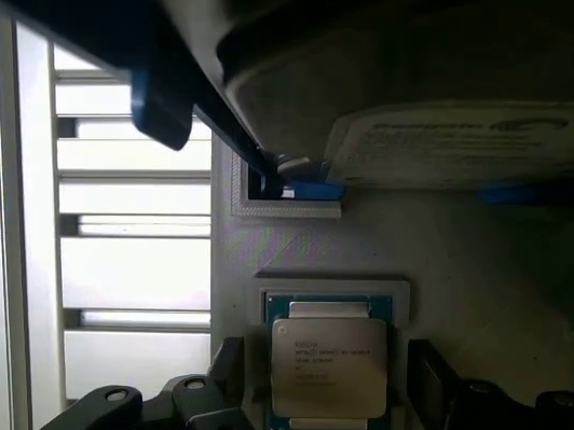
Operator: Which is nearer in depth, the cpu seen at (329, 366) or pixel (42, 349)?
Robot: The cpu seen at (329, 366), by the look of it.
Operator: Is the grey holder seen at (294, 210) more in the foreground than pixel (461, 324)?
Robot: Yep
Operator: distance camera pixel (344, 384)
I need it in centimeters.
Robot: It's 15 cm away.
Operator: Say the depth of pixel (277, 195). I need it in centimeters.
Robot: Pixel (277, 195) sits about 15 cm away.
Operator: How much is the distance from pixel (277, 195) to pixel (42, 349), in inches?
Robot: It's about 5 in.
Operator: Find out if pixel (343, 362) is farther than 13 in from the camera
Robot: Nope
